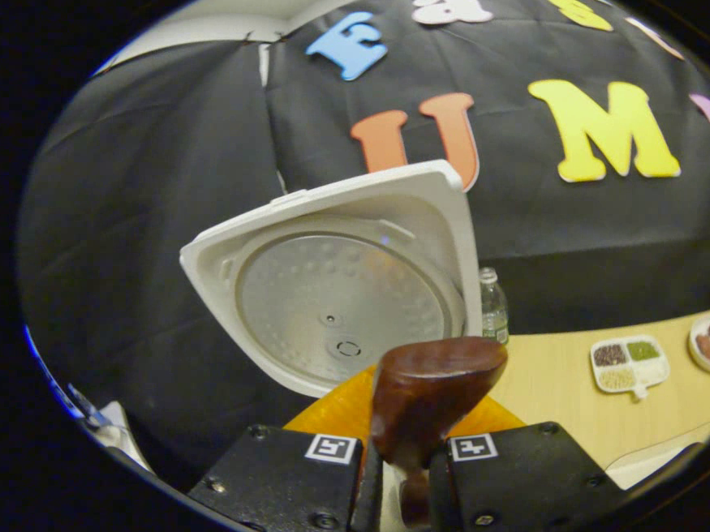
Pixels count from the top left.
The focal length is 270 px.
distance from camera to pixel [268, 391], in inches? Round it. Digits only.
31
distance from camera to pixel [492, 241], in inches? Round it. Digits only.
20
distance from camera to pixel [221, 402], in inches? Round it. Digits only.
27
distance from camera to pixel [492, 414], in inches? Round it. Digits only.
3
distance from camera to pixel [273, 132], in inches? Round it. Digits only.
26
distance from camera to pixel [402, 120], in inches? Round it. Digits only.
21
